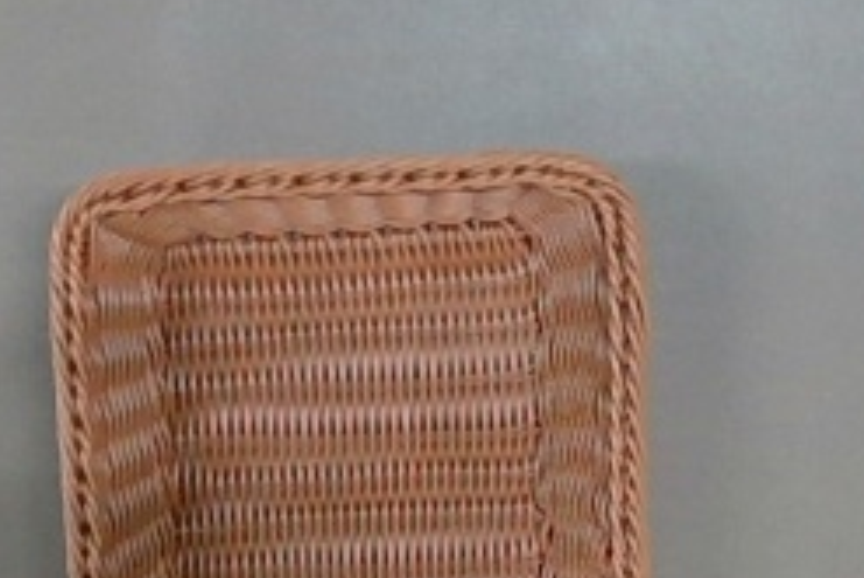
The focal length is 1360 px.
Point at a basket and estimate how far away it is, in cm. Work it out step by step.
Position in the image: (348, 383)
Endpoints: (70, 565), (640, 540)
Size in pixels = √((640 − 70)² + (565 − 540)²) = 571 px
Actual size ≈ 24.0 cm
Distance from the camera = focal length × actual size ÷ size in pixels = 1360 × 24.0 ÷ 571 = 57.2 cm
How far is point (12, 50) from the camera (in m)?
0.606
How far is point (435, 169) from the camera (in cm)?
56.0
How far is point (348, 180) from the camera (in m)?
0.564
